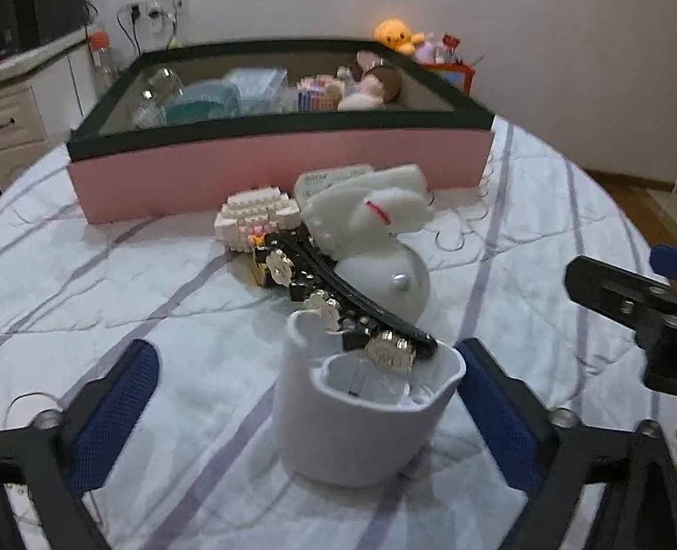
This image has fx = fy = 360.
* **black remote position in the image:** No black remote in view.
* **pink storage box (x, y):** <281, 163>
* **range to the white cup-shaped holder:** 0.092 m.
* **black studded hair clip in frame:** Yes.
